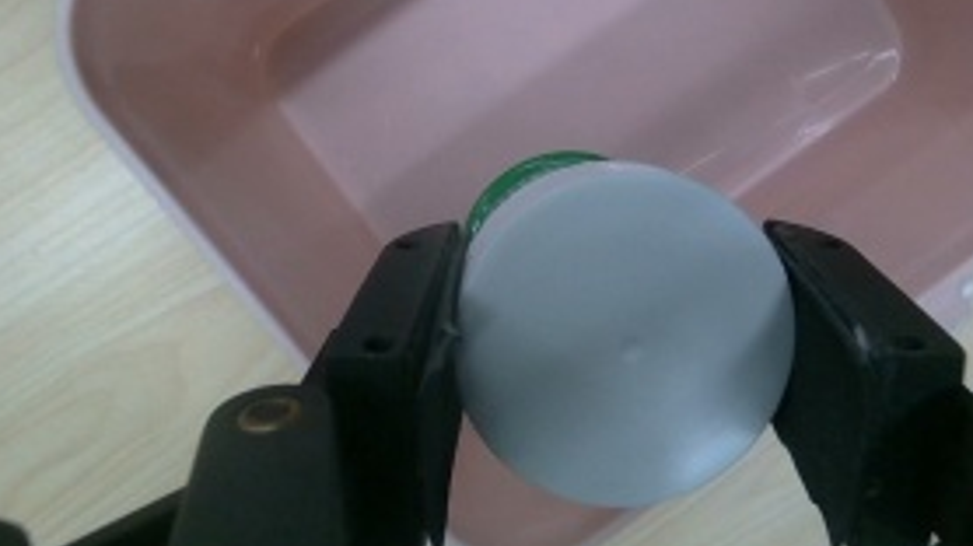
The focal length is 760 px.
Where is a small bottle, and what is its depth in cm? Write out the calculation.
Pixel: (614, 330)
Edges: (601, 507), (648, 167)
Span in pixels = √((648 − 601)² + (507 − 167)²) = 343 px
Actual span ≈ 4.0 cm
Depth = focal length × actual span ÷ span in pixels = 760 × 4.0 ÷ 343 = 8.9 cm
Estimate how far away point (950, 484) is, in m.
0.073
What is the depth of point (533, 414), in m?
0.087
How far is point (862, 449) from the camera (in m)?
0.074
